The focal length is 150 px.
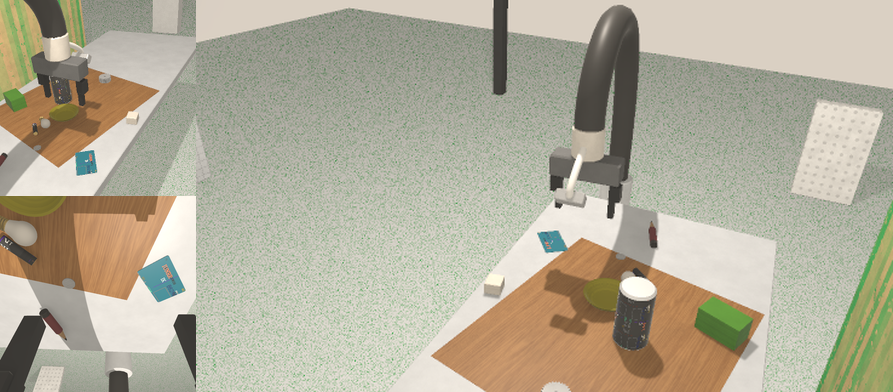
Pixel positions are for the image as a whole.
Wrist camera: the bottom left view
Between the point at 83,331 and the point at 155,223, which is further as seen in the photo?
the point at 83,331

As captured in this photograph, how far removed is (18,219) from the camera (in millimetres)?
211

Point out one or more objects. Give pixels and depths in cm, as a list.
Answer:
- marker [52,322]: 33.2 cm
- coin [68,283]: 27.3 cm
- battery [16,250]: 22.7 cm
- bulb [15,229]: 19.2 cm
- card [161,279]: 25.1 cm

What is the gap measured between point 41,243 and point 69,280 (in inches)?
2.79

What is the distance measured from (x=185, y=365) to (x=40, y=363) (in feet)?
5.896

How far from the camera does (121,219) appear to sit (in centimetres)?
19.6

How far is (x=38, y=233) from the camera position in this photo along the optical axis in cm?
22.0

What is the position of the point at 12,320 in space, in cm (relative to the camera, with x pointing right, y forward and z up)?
(-19.4, 36.4, -6.1)

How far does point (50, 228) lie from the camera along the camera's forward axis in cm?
21.4

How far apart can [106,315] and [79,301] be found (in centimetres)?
6.7

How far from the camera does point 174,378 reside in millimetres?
2067

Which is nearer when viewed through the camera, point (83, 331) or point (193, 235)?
point (193, 235)

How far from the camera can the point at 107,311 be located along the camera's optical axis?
1.042 feet

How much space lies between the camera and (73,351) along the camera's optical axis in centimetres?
172.6

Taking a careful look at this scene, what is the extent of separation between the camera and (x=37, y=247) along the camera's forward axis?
23.5 centimetres

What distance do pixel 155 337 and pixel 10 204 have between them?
37.0 cm

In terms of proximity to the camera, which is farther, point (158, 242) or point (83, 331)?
point (83, 331)

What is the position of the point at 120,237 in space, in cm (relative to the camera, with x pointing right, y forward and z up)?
(3.2, 21.2, 7.9)
